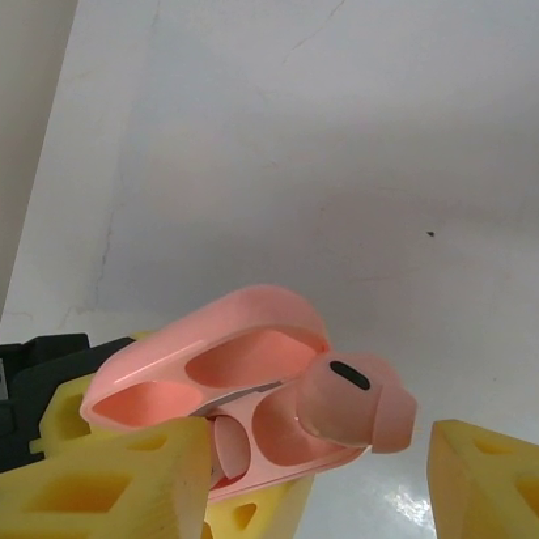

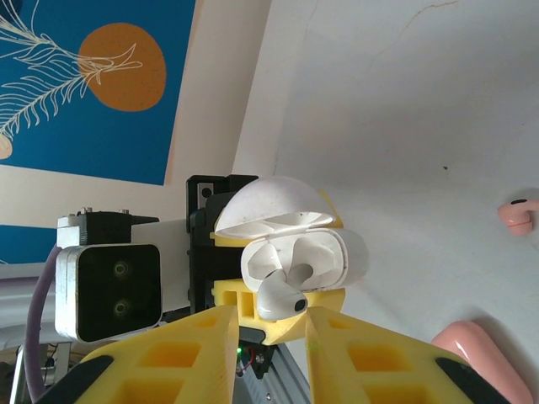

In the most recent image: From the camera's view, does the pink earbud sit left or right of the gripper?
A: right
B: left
A
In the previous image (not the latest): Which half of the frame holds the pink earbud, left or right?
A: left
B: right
B
